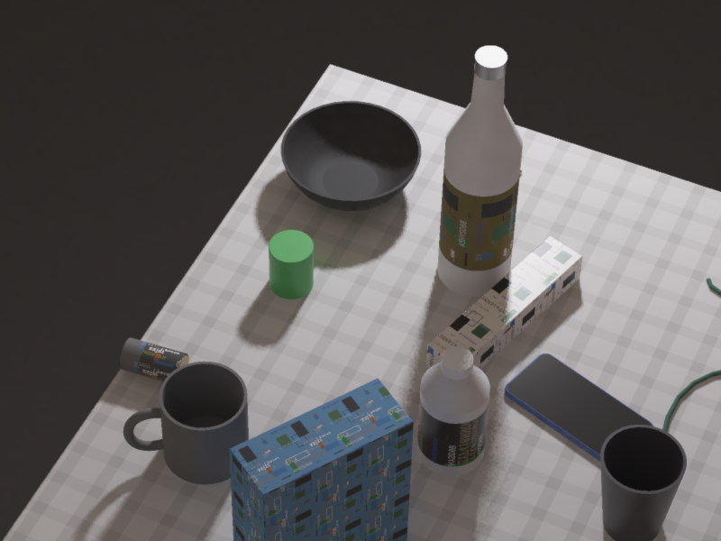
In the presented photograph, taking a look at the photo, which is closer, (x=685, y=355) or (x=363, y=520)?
(x=363, y=520)

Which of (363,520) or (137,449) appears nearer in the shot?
(363,520)

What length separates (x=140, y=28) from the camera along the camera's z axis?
3919 mm

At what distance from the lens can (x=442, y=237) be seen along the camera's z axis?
2242mm

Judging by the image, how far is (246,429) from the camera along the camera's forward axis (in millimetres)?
2095

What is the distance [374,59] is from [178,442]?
1.89 meters

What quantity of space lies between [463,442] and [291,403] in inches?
7.60

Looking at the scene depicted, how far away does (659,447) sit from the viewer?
204.6 cm

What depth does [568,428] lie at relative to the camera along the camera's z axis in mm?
2149

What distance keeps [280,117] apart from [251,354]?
1.60m

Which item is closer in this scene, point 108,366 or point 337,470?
point 337,470

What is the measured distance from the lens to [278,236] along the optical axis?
2.25 m

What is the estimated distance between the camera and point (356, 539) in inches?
78.31

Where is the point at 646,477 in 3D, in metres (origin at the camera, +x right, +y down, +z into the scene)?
(0.270, 0.195, 2.077)

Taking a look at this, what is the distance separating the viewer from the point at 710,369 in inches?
87.09

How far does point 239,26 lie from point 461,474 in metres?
1.94

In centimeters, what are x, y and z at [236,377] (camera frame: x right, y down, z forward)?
(-11.8, 10.1, 208.8)
